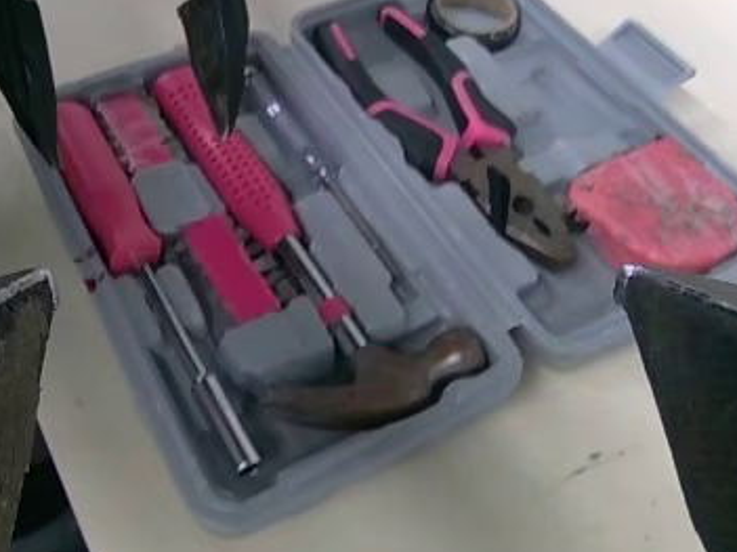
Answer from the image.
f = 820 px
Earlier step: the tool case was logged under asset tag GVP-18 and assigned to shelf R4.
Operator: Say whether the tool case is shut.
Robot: No, it's open.
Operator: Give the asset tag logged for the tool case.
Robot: The tool case was logged under asset tag GVP-18.
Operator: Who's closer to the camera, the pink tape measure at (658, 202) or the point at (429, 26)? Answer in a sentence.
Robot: Weighing the pink tape measure at (658, 202) against the point at (429, 26) for camera distance, the nearer is the pink tape measure at (658, 202).
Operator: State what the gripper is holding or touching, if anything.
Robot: The gripper doesn't appear to be holding anything.
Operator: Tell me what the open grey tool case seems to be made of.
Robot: Molded plastic
